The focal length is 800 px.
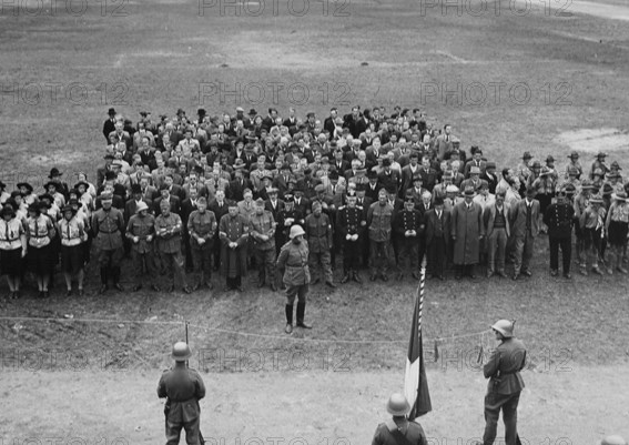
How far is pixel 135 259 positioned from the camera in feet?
49.8

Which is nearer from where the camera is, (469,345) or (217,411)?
(217,411)

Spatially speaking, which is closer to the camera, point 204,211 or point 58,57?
point 204,211

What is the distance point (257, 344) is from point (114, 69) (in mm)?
27621

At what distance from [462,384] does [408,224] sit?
4287 millimetres

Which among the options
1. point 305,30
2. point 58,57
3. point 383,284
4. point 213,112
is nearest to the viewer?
point 383,284

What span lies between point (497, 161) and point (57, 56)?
2585 cm

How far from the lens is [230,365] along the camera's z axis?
1216 cm

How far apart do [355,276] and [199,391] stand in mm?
6458

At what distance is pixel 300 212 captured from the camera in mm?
15288

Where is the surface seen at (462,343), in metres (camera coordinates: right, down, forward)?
(2.41, 1.97, 13.01)

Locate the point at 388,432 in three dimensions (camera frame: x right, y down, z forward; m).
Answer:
(0.76, 2.13, 8.11)

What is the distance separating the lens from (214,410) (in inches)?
430

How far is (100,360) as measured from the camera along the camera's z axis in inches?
483

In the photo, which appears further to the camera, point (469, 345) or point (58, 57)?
point (58, 57)

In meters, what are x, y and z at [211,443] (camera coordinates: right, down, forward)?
(-1.33, 2.84, 10.23)

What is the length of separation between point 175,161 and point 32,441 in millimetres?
8461

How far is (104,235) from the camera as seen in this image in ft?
48.0

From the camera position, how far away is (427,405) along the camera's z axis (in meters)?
9.85

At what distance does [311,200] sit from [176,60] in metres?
25.8

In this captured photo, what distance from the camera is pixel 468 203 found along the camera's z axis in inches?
605

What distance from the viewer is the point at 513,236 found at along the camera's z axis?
51.1ft

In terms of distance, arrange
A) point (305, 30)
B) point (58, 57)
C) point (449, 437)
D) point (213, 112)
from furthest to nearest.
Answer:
point (305, 30)
point (58, 57)
point (213, 112)
point (449, 437)
